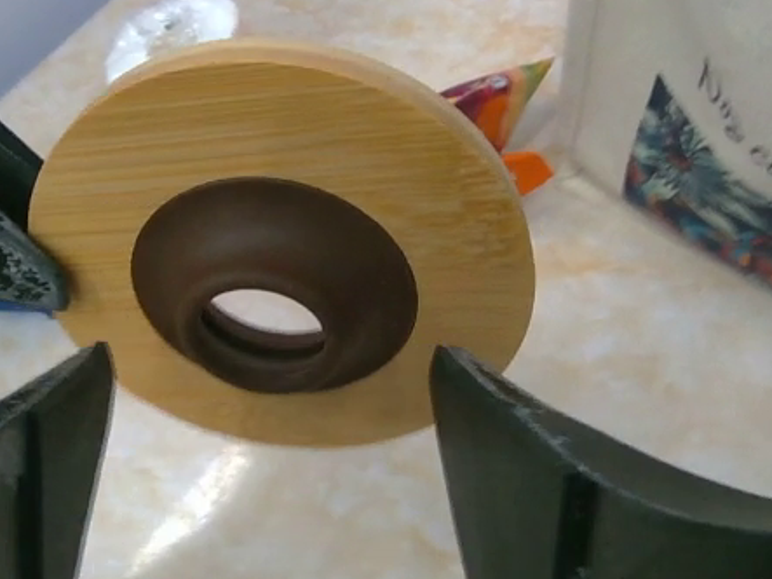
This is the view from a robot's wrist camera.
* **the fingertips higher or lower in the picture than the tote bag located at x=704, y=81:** lower
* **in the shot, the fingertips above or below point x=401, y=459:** above
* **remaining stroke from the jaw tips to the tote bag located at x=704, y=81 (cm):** 15.5
